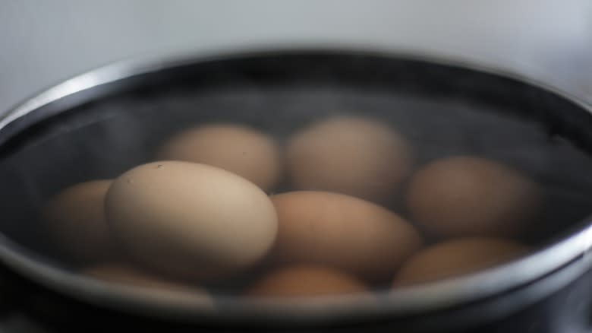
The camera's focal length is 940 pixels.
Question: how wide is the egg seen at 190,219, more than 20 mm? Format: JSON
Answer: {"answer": true}

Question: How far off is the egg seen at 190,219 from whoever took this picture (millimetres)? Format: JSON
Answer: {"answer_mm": 298}

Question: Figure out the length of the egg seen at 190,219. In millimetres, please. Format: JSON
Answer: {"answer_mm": 55}

